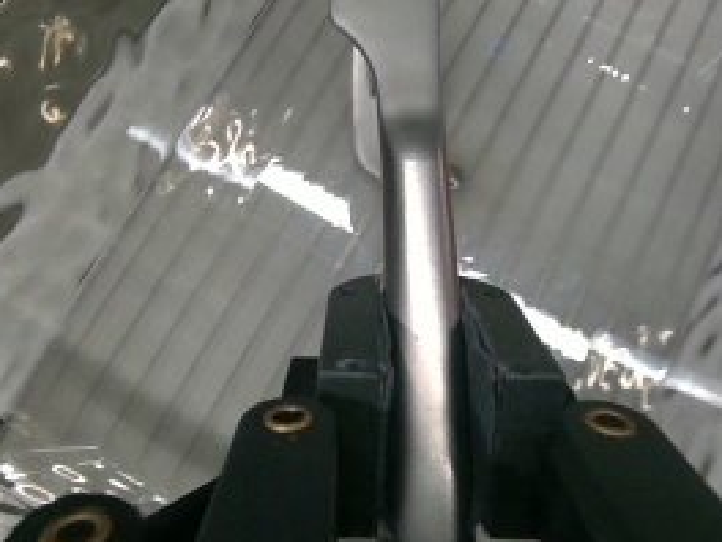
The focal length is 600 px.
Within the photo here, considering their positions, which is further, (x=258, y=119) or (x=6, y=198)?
(x=258, y=119)

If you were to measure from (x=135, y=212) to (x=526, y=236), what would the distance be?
10.9 centimetres

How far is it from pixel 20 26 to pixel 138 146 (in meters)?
0.05

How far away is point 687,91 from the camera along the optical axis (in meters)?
0.17

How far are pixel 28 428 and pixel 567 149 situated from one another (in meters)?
0.17

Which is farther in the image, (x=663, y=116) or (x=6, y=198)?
(x=663, y=116)

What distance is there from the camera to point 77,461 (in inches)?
5.99

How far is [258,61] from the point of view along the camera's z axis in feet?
0.58

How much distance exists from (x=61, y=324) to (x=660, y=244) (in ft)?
0.54

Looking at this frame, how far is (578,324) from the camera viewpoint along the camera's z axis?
0.519ft

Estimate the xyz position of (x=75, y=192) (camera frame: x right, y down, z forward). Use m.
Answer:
(-0.069, -0.019, 0.142)

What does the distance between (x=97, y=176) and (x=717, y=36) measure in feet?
0.60

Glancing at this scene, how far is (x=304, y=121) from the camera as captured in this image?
173 mm

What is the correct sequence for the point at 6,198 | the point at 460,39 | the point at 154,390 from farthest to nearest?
the point at 460,39
the point at 154,390
the point at 6,198

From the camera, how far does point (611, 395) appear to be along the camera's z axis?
15.3 centimetres

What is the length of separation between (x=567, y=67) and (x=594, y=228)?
0.166 ft

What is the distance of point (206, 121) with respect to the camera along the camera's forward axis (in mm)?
173

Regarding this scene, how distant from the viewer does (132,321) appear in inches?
6.31

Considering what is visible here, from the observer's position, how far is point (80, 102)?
130 mm

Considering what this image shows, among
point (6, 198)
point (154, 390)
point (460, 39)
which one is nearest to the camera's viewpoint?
point (6, 198)

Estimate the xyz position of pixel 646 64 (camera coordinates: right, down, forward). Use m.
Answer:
(0.085, -0.061, 0.177)

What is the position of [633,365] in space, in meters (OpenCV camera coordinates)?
(0.071, 0.025, 0.155)

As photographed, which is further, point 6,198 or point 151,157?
point 151,157
